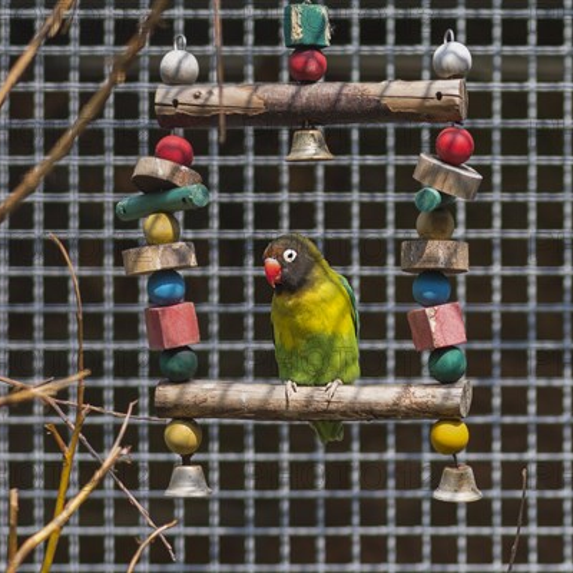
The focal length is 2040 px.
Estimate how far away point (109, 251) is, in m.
1.588
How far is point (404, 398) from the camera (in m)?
1.230
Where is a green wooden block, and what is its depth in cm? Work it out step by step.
Position in the image: (162, 202)
Edges: (116, 211), (206, 194)
Apparent size = √((206 − 116)² + (211 − 194)²) = 92 px
Real size ≈ 5.6 cm
Distance from the camera = focal length × real size / apparent size = 2040 × 5.6 / 92 = 124.2 cm
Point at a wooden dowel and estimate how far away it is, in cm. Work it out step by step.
Position in the image: (310, 400)
Edges: (155, 400), (470, 400)
Apparent size = 470 − 155 = 315 px
Real size ≈ 19.2 cm
Distance from the camera = focal length × real size / apparent size = 2040 × 19.2 / 315 = 124.3 cm
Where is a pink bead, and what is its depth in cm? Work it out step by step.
Position in the image: (437, 327)
Edges: (411, 330), (463, 323)
Apparent size = √((463 − 411)² + (330 − 323)²) = 52 px
Real size ≈ 3.2 cm
Distance from the camera = focal length × real size / apparent size = 2040 × 3.2 / 52 = 125.5 cm
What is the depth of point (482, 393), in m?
1.604
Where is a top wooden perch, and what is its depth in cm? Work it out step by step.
Position in the image: (313, 102)
Edges: (155, 105), (464, 102)
Apparent size = √((464 − 155)² + (105 − 102)²) = 309 px
Real size ≈ 18.6 cm
Distance from the camera = focal length × real size / apparent size = 2040 × 18.6 / 309 = 122.8 cm
